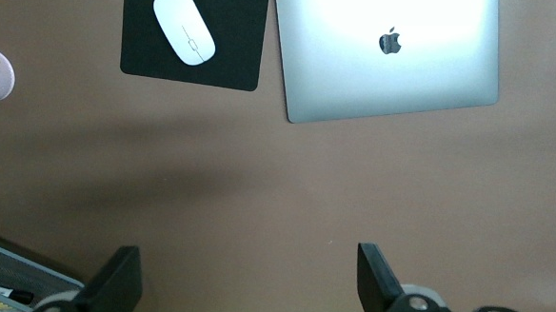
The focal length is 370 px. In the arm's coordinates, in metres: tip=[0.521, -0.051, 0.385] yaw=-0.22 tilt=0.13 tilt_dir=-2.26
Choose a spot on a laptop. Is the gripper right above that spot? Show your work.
Laptop: at (390, 37)
Where the gripper would land: (282, 102)
Gap right in the picture ≈ 0.155 m
Gap up in the picture ≈ 0.091 m
Picture right, in the arm's axes = (cos(yaw), sin(yaw)) = (cos(-0.22), sin(-0.22)) = (0.976, -0.218)
Picture up, in the arm's axes = (-sin(yaw), cos(yaw)) = (0.218, 0.976)
Move = gap right · picture right + gap up · picture up = 0.155 · (0.976, -0.218) + 0.091 · (0.218, 0.976) = (0.171, 0.055) m
New position = tip + move = (0.521, -0.051) + (0.171, 0.055) = (0.692, 0.004) m
Length of the move = √(0.171² + 0.055²) = 0.180 m
Lined up (within 0.02 m)? 0.180 ≥ 0.02, so no
